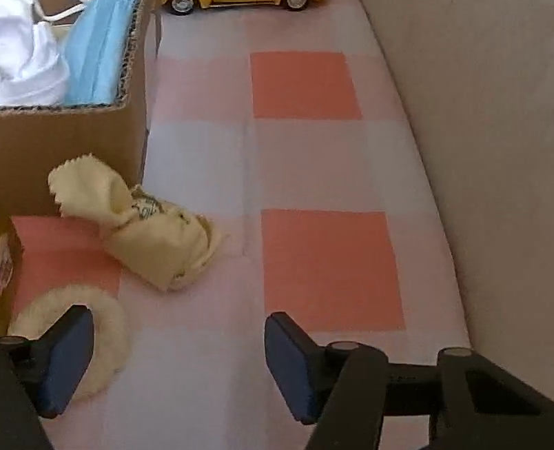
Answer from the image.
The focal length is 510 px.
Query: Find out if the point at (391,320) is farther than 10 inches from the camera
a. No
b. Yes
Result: a. No
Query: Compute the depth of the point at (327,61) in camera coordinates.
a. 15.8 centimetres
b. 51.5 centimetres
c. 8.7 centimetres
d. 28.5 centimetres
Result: d. 28.5 centimetres
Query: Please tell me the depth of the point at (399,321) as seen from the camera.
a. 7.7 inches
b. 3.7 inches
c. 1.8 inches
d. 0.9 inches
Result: a. 7.7 inches
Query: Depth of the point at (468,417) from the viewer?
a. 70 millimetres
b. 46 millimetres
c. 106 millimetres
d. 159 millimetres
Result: a. 70 millimetres
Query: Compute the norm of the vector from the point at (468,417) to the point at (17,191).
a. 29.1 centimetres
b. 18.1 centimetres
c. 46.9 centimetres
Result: b. 18.1 centimetres
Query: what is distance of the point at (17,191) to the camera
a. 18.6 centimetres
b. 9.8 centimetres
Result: a. 18.6 centimetres
